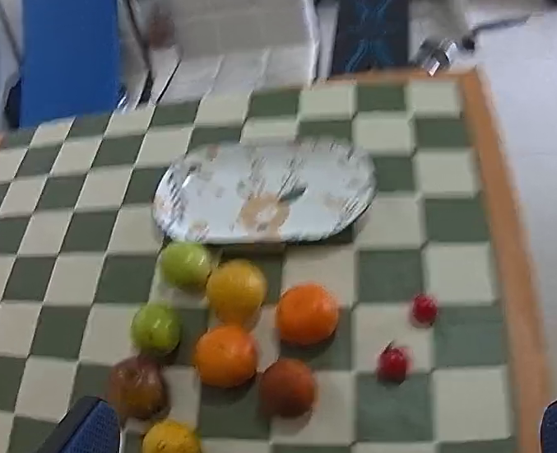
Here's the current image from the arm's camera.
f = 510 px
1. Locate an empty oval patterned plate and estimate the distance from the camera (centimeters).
column 264, row 192, 64 centimeters
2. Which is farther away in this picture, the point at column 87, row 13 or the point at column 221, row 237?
The point at column 87, row 13.
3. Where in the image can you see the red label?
No red label in view.
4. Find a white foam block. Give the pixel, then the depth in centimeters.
White foam block not found.
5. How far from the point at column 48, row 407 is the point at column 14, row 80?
About 118 centimeters.
